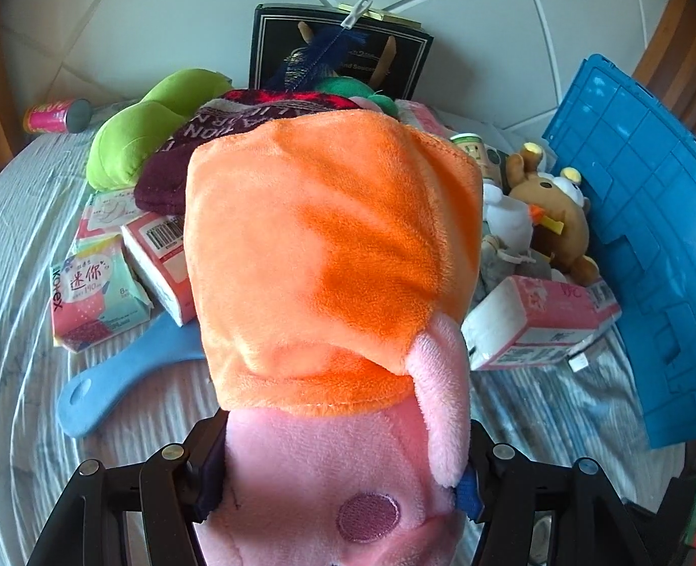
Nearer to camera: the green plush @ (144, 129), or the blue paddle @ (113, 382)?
the blue paddle
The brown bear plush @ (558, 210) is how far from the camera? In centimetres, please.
28.0 cm
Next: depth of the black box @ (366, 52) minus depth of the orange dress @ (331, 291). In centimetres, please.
32.2 cm
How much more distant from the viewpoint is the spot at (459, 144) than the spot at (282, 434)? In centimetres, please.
26.2 cm
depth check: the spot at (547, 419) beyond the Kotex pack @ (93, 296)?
yep
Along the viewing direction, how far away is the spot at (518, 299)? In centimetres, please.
20.4 cm
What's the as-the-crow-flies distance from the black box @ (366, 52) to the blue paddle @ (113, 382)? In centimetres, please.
54.0 cm
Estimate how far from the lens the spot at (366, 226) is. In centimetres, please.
8.0 cm
